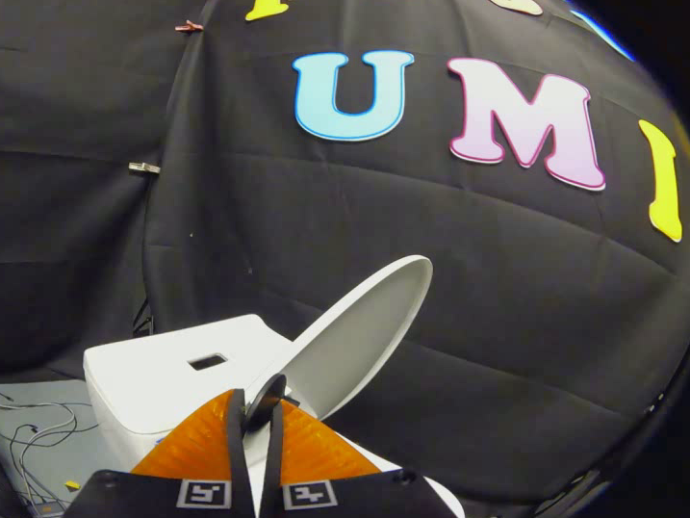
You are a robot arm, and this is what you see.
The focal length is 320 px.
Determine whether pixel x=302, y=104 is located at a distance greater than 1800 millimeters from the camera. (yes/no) No
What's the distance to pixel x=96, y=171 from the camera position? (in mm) 730 millimeters
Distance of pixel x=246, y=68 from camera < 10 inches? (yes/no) No
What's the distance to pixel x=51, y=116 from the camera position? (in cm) 52.1 centimeters
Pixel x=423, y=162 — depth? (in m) 0.677 meters
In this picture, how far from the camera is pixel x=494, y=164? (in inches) 24.0 inches
